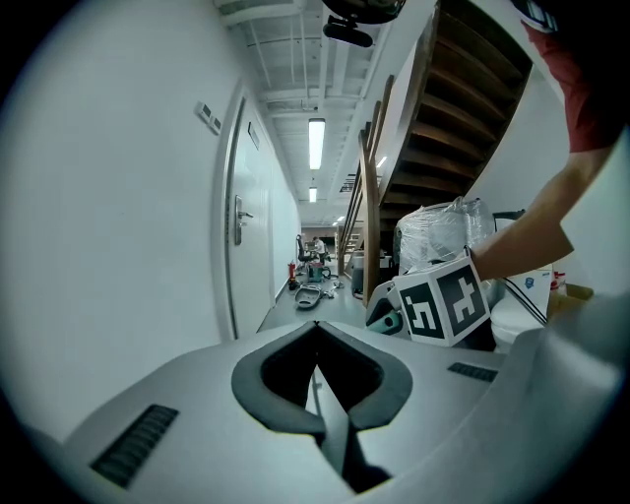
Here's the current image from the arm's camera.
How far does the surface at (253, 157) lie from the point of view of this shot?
1344 millimeters
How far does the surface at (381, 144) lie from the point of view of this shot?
1693 millimeters
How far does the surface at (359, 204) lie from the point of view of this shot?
2446 millimeters
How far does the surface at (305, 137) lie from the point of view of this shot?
2185 millimeters
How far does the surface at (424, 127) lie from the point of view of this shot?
1090 millimeters
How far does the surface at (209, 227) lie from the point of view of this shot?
846 millimeters
